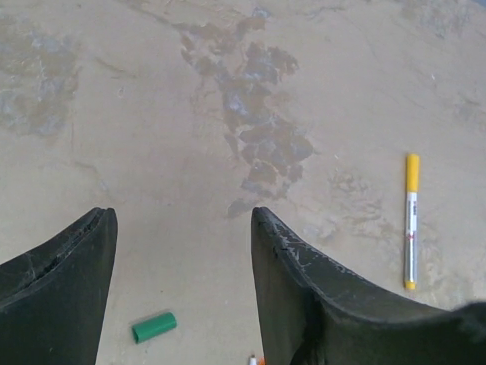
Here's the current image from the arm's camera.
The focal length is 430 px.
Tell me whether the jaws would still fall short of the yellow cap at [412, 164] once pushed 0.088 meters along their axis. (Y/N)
Y
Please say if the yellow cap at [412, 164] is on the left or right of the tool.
right
